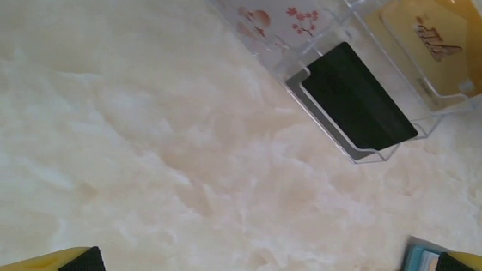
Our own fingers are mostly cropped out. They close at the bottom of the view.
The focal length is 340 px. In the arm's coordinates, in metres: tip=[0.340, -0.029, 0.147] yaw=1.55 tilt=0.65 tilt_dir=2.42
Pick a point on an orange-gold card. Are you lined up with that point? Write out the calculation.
Orange-gold card: at (436, 21)
Spot straight below the gripper: (176, 201)
Error right in the image ≈ 0.133 m
Error up in the image ≈ 0.110 m
Image right, in the arm's axes = (cos(yaw), sin(yaw)) = (cos(1.55), sin(1.55)) = (0.021, 1.000)
Image up, in the arm's axes = (-sin(yaw), cos(yaw)) = (-1.000, 0.021)
Move = error right * image right + error up * image up = 0.133 * (0.021, 1.000) + 0.110 * (-1.000, 0.021) = (-0.107, 0.135) m
Goal = tip + move = (0.340, -0.029) + (-0.107, 0.135) = (0.233, 0.106) m
Distance to move = sqrt((-0.107)^2 + 0.135^2) = 0.172 m
Lined up (within 0.02 m)? 0.172 >= 0.02, so no
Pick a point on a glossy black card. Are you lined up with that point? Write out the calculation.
Glossy black card: at (342, 85)
Spot straight below the gripper: (176, 201)
Error right in the image ≈ 0.100 m
Error up in the image ≈ 0.076 m
Image right, in the arm's axes = (cos(yaw), sin(yaw)) = (cos(1.55), sin(1.55)) = (0.021, 1.000)
Image up, in the arm's axes = (-sin(yaw), cos(yaw)) = (-1.000, 0.021)
Move = error right * image right + error up * image up = 0.100 * (0.021, 1.000) + 0.076 * (-1.000, 0.021) = (-0.074, 0.102) m
Goal = tip + move = (0.340, -0.029) + (-0.074, 0.102) = (0.266, 0.073) m
Distance to move = sqrt((-0.074)^2 + 0.102^2) = 0.126 m
Lined up (within 0.02 m)? 0.126 >= 0.02, so no
